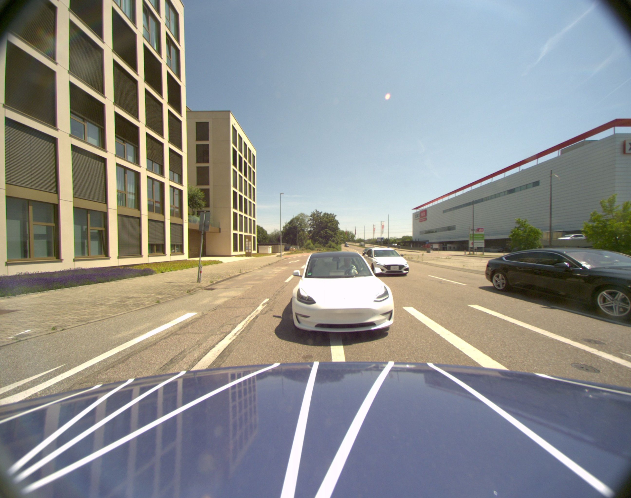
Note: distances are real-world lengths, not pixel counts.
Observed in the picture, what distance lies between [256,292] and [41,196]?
1251 cm

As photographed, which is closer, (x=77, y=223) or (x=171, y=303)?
(x=171, y=303)

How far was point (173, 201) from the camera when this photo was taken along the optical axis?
21530mm

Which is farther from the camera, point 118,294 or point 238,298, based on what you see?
point 118,294

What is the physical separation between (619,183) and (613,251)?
45.7m

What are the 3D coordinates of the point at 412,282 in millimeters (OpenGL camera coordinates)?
(4399, -1404, -10143)

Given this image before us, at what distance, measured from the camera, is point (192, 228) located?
89.1 ft

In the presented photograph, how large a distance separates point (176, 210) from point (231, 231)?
12.3 meters

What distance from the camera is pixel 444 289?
27.3ft

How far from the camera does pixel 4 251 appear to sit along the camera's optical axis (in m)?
9.78

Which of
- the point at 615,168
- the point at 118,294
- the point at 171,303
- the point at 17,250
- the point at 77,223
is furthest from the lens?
the point at 615,168

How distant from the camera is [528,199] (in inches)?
2830

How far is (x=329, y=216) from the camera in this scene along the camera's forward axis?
262 feet

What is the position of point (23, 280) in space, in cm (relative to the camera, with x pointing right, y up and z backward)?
(-1287, -126, -973)

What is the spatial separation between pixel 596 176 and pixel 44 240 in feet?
309

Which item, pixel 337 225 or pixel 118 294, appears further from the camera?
pixel 337 225

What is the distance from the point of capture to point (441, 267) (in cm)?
1594

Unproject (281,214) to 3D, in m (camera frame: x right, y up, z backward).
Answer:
(-5.63, 5.82, -35.05)

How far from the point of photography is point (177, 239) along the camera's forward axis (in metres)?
21.9

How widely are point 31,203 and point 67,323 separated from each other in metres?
10.5

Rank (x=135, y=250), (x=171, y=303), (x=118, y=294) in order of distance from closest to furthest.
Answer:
1. (x=171, y=303)
2. (x=118, y=294)
3. (x=135, y=250)

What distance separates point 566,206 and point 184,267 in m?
90.6

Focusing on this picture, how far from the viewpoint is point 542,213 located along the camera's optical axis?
221 ft
